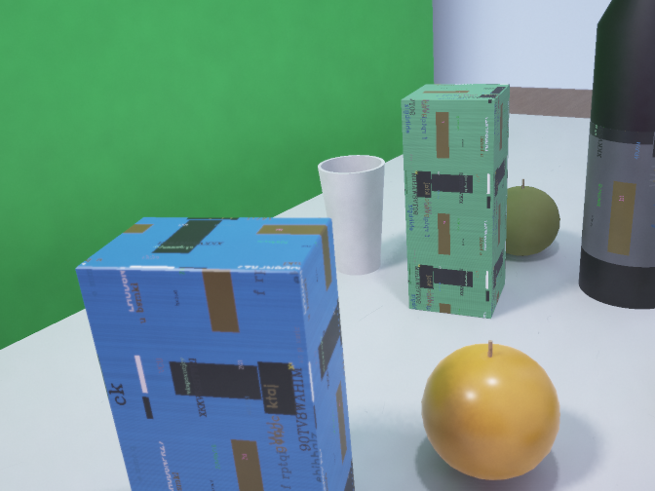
please estimate depth for the box at (223, 354)
Report lengths in centimeters. Reply in plain English.
Answer:
The box at (223, 354) appears at a camera distance of 29.3 cm.
please estimate depth for the cup at (355, 210)
Report lengths in centimeters. Reply in plain English.
Answer:
The cup at (355, 210) appears at a camera distance of 63.4 cm.
please estimate depth for the point at (476, 252)
Report lengths in centimeters. Reply in plain English.
Answer:
The point at (476, 252) appears at a camera distance of 54.4 cm.
